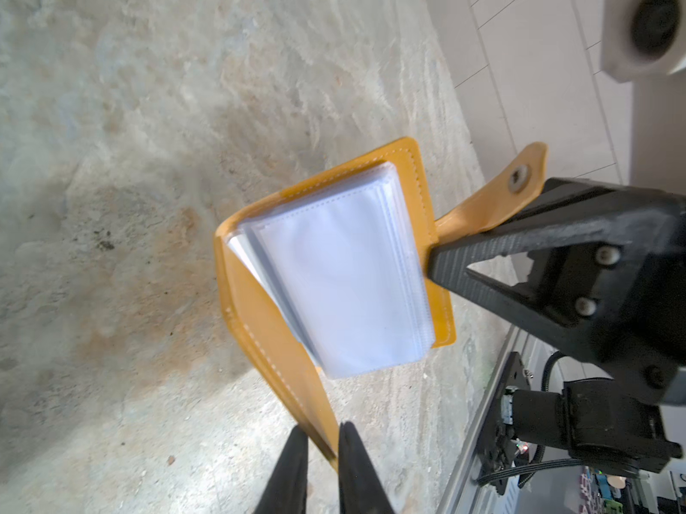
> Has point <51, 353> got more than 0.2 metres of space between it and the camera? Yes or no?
No
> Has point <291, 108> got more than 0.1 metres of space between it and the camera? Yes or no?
Yes
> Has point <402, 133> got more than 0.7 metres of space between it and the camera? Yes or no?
No
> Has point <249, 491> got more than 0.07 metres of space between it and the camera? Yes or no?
Yes
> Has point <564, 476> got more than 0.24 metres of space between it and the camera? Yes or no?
Yes
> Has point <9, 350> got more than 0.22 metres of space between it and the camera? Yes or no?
No
